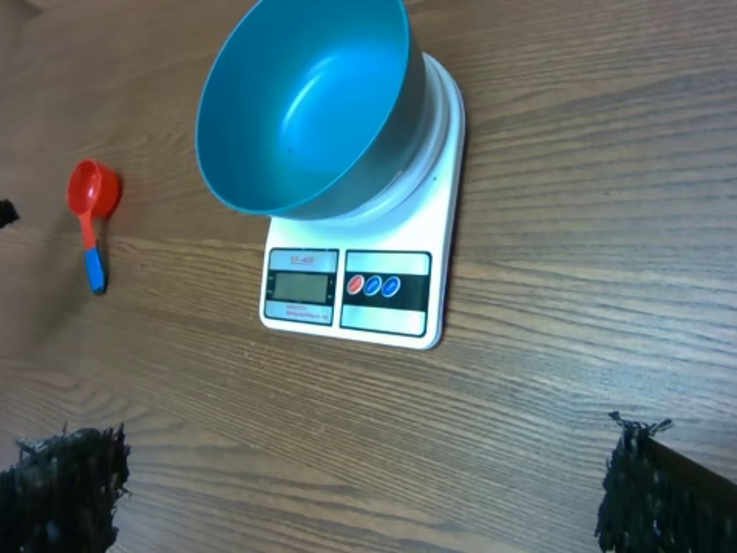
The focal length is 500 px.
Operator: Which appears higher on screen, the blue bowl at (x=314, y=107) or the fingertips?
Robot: the blue bowl at (x=314, y=107)
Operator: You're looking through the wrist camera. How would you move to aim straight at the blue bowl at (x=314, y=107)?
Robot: left 0.044 m; up 0.028 m
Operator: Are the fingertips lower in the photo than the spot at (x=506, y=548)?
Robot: no
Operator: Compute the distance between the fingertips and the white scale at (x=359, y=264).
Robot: 0.259 m
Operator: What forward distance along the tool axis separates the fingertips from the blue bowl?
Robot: 0.324 m
